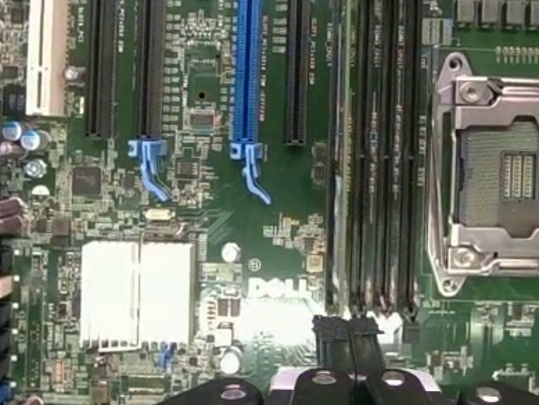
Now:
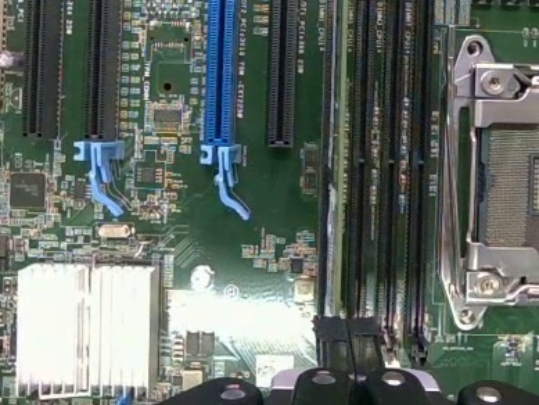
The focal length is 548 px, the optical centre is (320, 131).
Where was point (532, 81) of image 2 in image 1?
[503, 90]
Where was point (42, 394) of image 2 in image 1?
[101, 347]
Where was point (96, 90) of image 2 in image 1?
[144, 99]
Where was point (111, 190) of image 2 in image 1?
[156, 181]
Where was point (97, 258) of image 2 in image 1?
[144, 237]
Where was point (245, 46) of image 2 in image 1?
[266, 62]
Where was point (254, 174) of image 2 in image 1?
[273, 167]
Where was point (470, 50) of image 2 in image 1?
[452, 65]
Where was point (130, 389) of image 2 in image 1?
[173, 344]
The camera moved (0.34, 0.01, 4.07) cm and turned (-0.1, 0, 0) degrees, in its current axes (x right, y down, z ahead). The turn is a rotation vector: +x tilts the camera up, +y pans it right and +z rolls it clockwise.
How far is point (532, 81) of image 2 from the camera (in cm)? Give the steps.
Match in image 1: (503, 90)
Lens distortion: small
Without the rotation = (503, 90) rotated by (0.1, 0, 0) degrees = (503, 89)
Parallax in x = 503 - 532 = -29 px
Pixels from centre = 503 - 320 = 183 px
Depth = (focal length × move right - pixels from centre × move ahead) / parallax = (548 × 0.34 - 183 × 4.07) / (-29) = (186.32 - 744.81) / (-29) = -558.49 / (-29) = 19.3 cm
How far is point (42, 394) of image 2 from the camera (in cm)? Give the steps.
Match in image 1: (101, 347)
Lens distortion: small
Without the rotation = (101, 347) rotated by (0.1, 0, 0) degrees = (101, 346)
Parallax in x = 101 - 42 = 59 px
Pixels from centre = 101 - 320 = -219 px
Depth = (focal length × move right - pixels from centre × move ahead) / parallax = (548 × 0.34 - (-219) × 4.07) / 59 = (186.32 - (-891.33)) / 59 = 1077.65 / 59 = 18.3 cm
